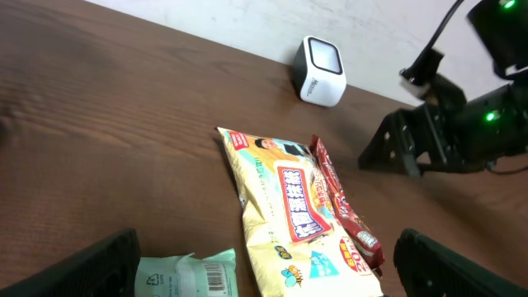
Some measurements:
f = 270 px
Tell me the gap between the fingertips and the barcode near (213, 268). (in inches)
5.2 inches.
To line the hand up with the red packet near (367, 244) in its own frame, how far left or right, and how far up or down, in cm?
The sideways and vertical offset from the gripper's axis to the red packet near (367, 244) is 10.5 centimetres to the right and 13.8 centimetres down.
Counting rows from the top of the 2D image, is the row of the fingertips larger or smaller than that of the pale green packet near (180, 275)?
The row number is smaller for the fingertips.
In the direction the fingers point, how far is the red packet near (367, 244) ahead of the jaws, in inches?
Approx. 5.2 inches.
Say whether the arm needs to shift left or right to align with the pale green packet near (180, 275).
Should be left.
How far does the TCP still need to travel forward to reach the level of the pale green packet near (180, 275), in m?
0.061 metres ahead.
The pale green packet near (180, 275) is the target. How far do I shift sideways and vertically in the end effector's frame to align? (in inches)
Move 2.4 inches to the left and 3.7 inches down.
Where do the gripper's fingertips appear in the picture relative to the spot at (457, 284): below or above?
The gripper's fingertips appear above the spot at (457, 284) in the picture.
